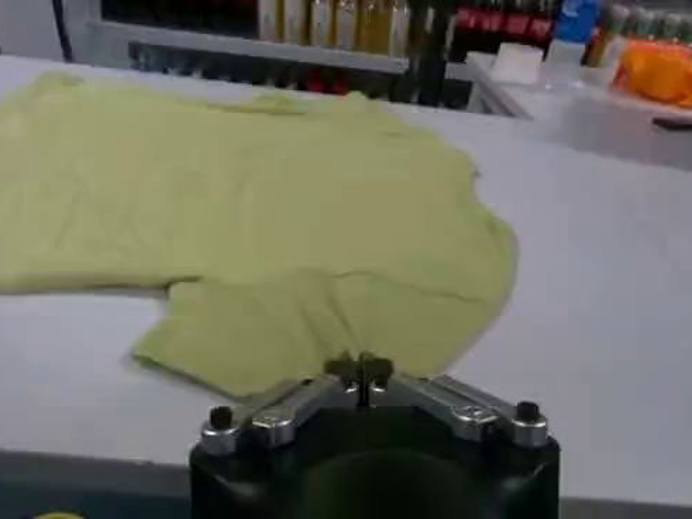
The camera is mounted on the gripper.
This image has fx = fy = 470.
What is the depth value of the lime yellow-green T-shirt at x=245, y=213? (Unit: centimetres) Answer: 37.0 centimetres.
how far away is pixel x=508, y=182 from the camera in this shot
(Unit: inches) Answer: It's roughly 19.4 inches from the lens.
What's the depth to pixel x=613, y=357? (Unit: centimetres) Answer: 27.7 centimetres.
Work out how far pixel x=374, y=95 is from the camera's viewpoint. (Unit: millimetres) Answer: About 1511 millimetres from the camera.
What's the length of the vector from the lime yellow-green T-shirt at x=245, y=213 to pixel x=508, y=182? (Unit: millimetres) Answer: ~282 millimetres
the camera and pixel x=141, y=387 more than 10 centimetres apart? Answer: Yes.
